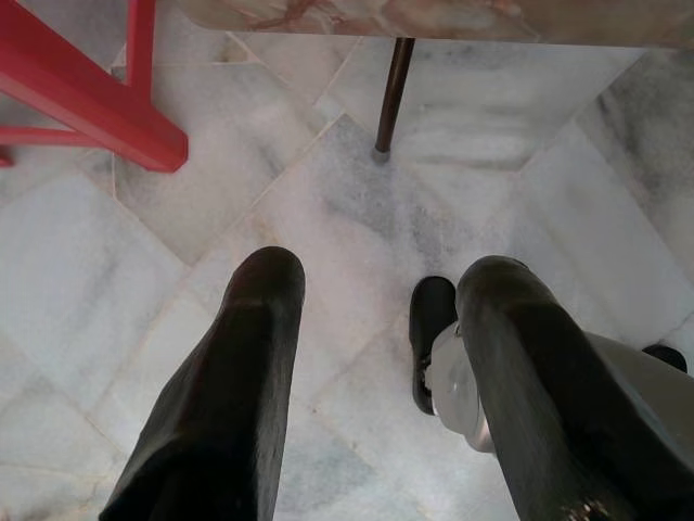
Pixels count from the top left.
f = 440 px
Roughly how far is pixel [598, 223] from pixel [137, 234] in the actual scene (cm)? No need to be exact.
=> Roughly 69 centimeters.
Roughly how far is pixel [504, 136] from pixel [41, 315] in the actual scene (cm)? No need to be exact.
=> Roughly 76 centimeters.
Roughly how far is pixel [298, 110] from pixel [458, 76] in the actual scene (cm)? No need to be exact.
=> Roughly 24 centimeters.
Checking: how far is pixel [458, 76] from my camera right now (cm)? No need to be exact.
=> Roughly 64 centimeters.
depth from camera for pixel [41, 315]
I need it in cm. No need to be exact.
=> Roughly 67 centimeters.
